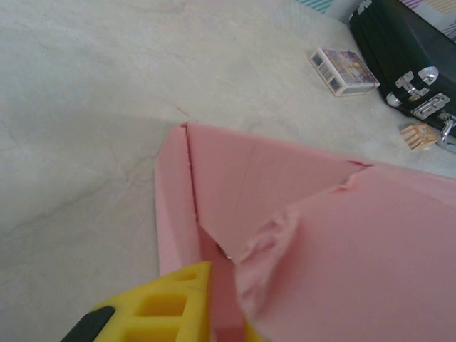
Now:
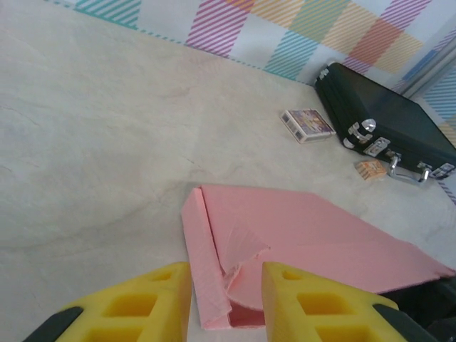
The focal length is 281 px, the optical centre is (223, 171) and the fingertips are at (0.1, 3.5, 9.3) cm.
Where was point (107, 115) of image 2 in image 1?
[43, 27]
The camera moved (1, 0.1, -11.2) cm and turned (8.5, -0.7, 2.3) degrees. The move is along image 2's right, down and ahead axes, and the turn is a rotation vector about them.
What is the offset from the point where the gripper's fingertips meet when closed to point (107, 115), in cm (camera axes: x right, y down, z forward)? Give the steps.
Match in image 1: (43, 27)
Lens distortion: small
With the camera's turn undone = (43, 27) rotated by (-8.5, 0.7, -2.3) degrees = (54, 84)
Disparity in x = 54 − 107 = -53 px
Pixels from centre = 54 − 223 = -169 px
Depth = (focal length × move right − pixels from centre × move ahead) / disparity = (281 × 1 − (-169) × (-11.2)) / (-53) = (281 − 1892.8) / (-53) = -1611.8 / (-53) = 30.4 cm
Right of the camera ≈ -12.7 cm
Down from the camera ≈ -6.1 cm
Offset = (right, down, depth) − fingertips = (-12.7, -6.1, 30.4) − (0.1, 3.5, 9.3) = (-12.8, -9.6, 21.1) cm
Would closing now pinch that exact spot? no
